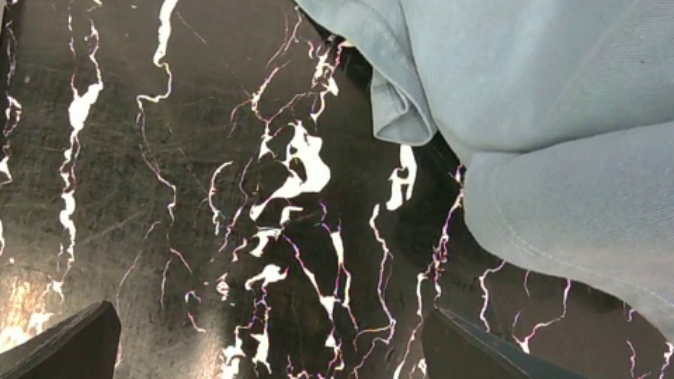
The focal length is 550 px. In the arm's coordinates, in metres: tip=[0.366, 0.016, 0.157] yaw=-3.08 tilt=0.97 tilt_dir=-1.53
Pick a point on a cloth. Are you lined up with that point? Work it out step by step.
Cloth: pixel (541, 35)
Where the gripper would land if it went straight down: (263, 312)
Gap right in the image ≈ 0.120 m
Gap up in the image ≈ 0.117 m
Image right, in the arm's axes = (cos(yaw), sin(yaw)) = (cos(-3.08), sin(-3.08)) = (-0.998, -0.062)
Image up, in the arm's axes = (-sin(yaw), cos(yaw)) = (0.062, -0.998)
Move = gap right · image right + gap up · image up = 0.120 · (-0.998, -0.062) + 0.117 · (0.062, -0.998) = (-0.113, -0.124) m
Goal = tip + move = (0.366, 0.016) + (-0.113, -0.124) = (0.253, -0.108) m
Length of the move = √((-0.113)² + (-0.124)²) = 0.168 m
Lined up (within 0.02 m)? 0.168 ≥ 0.02, so no
